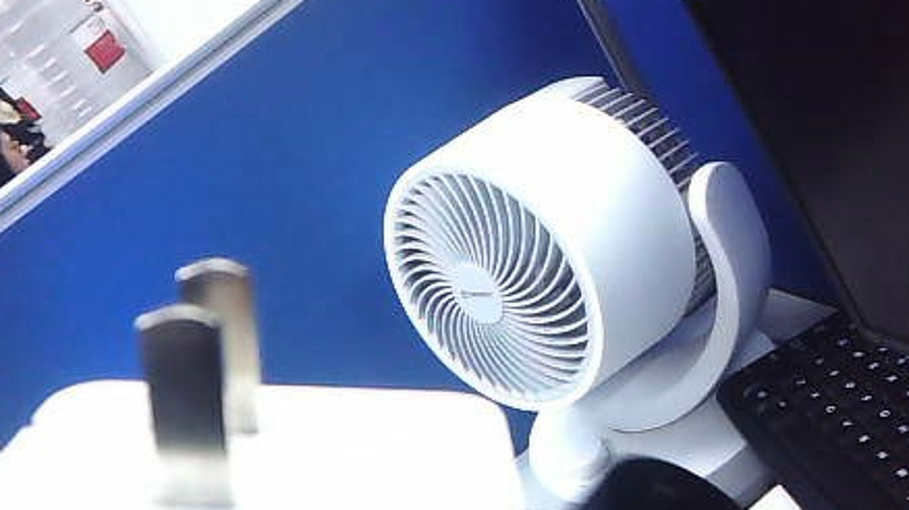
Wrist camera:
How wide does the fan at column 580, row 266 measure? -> 221 millimetres
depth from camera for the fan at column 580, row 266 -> 539 millimetres
